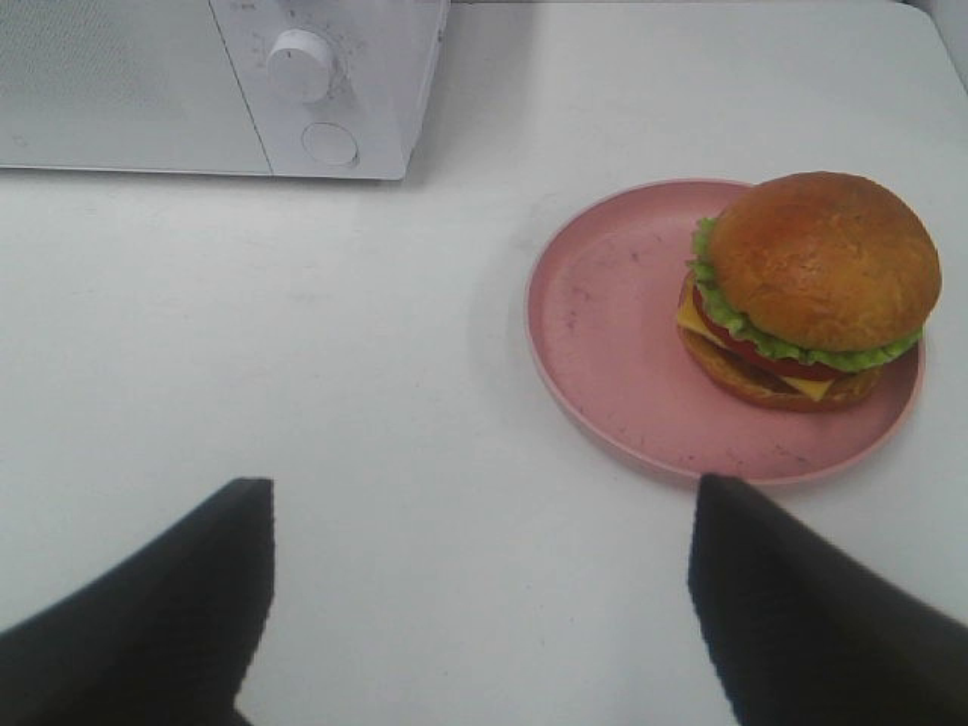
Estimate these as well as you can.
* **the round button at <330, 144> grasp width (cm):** 4
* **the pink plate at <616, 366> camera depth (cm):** 43
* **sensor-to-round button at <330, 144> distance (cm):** 49
